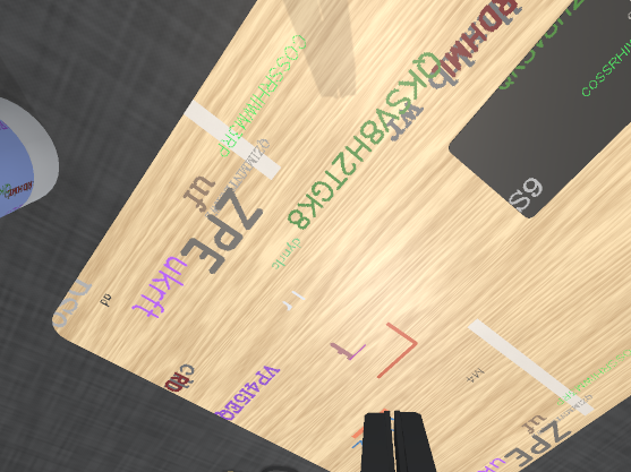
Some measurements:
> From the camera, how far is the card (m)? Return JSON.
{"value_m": 0.16}
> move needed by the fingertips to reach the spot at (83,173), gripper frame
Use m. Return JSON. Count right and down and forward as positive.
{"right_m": -0.12, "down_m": -0.04, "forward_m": 0.10}
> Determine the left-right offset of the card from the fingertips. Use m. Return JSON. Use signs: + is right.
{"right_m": 0.08}
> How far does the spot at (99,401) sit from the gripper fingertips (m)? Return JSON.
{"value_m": 0.20}
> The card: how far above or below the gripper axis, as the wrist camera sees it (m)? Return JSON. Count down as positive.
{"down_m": -0.07}
